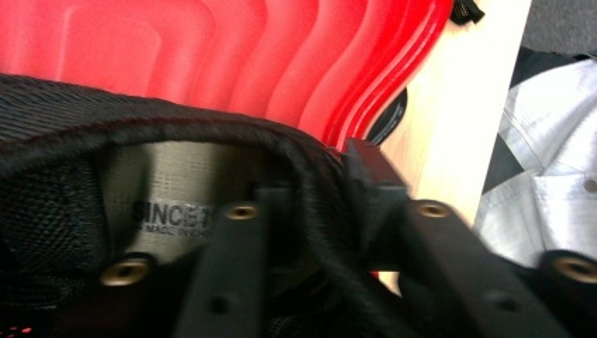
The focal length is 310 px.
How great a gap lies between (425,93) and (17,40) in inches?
17.60

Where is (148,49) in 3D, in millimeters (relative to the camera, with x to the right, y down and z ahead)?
(-68, -54, 138)

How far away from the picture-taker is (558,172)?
405mm

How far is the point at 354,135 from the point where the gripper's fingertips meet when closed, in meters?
0.055

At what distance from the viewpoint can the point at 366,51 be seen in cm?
16.1

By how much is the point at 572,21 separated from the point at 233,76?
1.300m

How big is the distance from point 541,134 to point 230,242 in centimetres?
55.2

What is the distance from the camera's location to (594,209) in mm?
375

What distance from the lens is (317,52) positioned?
0.519 ft

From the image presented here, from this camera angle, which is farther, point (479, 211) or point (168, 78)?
point (479, 211)

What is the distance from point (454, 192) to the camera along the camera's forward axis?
0.435 meters

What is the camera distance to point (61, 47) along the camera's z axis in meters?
0.129

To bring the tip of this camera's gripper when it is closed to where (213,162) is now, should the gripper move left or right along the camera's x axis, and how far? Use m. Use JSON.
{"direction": "left", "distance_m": 0.043}

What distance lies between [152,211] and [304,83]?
0.308 ft

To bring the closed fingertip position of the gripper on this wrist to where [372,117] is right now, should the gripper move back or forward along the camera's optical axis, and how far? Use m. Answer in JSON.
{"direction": "forward", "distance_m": 0.050}

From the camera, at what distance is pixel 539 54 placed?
499 mm

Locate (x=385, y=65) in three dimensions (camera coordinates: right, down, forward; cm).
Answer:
(4.5, -5.4, 15.7)

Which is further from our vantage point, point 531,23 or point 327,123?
point 531,23

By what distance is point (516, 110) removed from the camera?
1.581ft

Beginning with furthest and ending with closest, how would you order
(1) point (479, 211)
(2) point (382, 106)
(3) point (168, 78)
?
(1) point (479, 211), (2) point (382, 106), (3) point (168, 78)

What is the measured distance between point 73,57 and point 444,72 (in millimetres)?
450

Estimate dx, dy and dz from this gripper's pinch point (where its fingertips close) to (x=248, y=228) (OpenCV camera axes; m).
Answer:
(-0.022, 0.013, -0.037)

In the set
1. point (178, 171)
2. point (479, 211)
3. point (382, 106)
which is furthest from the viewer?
point (479, 211)

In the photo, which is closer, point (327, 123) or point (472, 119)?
point (327, 123)

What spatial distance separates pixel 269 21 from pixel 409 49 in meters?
0.072

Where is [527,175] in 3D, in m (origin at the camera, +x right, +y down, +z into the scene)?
(0.335, 0.009, 0.445)

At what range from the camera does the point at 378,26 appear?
0.527 feet
